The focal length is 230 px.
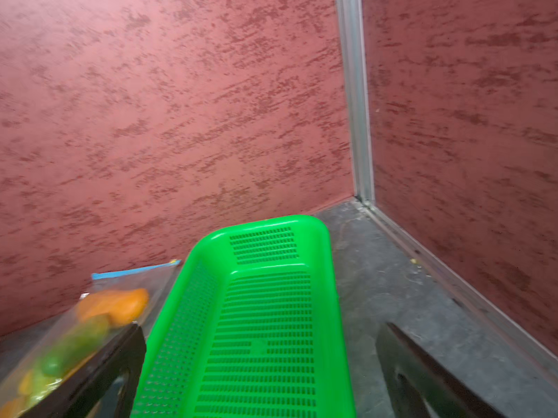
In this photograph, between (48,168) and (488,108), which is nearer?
(488,108)

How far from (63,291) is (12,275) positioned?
0.354ft

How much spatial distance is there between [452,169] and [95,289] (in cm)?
80.4

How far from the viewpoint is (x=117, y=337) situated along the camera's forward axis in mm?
83

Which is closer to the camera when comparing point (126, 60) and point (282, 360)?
point (282, 360)

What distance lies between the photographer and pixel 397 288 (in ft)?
1.324

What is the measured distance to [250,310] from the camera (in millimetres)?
429

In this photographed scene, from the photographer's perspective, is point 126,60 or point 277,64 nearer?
point 126,60

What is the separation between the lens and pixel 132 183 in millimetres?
479

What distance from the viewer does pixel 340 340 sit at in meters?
0.266

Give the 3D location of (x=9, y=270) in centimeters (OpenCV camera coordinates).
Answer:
(-62.5, 13.3, 49.5)

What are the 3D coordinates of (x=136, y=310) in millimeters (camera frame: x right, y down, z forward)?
(-292, 194, 462)

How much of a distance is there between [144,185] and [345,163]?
47.7 cm

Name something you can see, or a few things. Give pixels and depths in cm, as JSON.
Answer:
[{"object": "basket", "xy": [268, 225], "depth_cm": 46.2}, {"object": "bag", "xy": [110, 314], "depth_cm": 45.5}]

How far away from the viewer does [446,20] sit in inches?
12.02

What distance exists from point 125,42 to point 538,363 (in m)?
0.723

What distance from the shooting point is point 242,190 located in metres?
0.557

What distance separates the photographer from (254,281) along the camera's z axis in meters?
0.480
